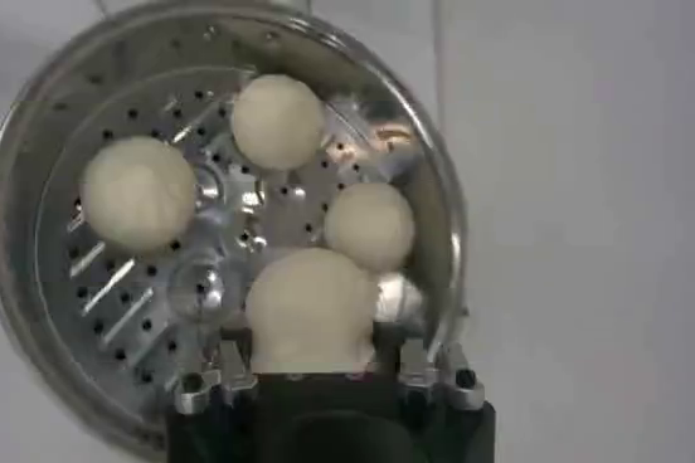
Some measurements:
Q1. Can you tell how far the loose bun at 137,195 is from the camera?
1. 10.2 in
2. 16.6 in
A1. 1. 10.2 in

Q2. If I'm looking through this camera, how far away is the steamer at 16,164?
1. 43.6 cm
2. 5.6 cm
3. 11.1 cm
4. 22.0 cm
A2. 4. 22.0 cm

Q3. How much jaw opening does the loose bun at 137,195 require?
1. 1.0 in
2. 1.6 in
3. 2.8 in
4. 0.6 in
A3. 3. 2.8 in

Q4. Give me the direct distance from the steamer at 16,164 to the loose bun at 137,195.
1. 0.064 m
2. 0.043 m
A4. 1. 0.064 m

